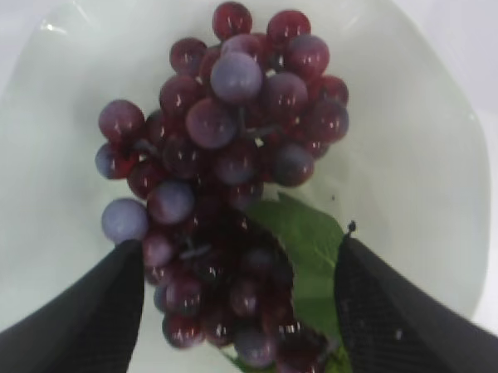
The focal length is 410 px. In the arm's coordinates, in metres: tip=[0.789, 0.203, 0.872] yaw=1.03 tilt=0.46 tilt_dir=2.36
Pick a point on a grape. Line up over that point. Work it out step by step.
Grape: pixel (225, 166)
Going straight down, the gripper lands at: (225, 247)
Error right in the image ~ -0.002 m
Error up in the image ~ 0.031 m
Image right, in the arm's axes = (cos(yaw), sin(yaw)) = (cos(1.03), sin(1.03)) = (0.515, 0.857)
Image up, in the arm's axes = (-sin(yaw), cos(yaw)) = (-0.857, 0.515)
Move = error right * image right + error up * image up = -0.002 * (0.515, 0.857) + 0.031 * (-0.857, 0.515) = (-0.028, 0.014) m
Goal = tip + move = (0.789, 0.203) + (-0.028, 0.014) = (0.761, 0.217) m
Length of the move = sqrt((-0.028)**2 + 0.014**2) = 0.031 m
Already lined up (within 0.02 m)? 0.031 >= 0.02, so no
